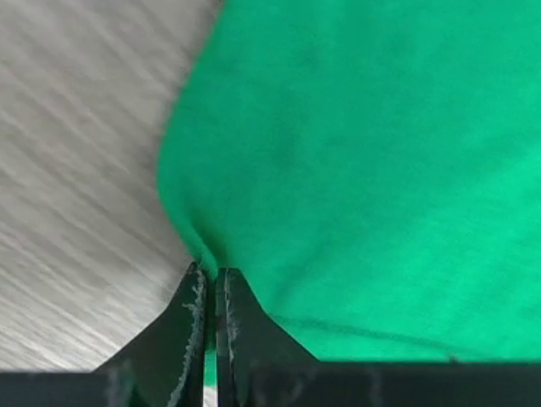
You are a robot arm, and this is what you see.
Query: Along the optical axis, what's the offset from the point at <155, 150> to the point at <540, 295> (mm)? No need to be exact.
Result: Approximately 54 mm
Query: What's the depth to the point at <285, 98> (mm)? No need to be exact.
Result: Approximately 143 mm
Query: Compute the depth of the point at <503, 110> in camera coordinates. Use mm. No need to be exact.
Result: Approximately 162 mm
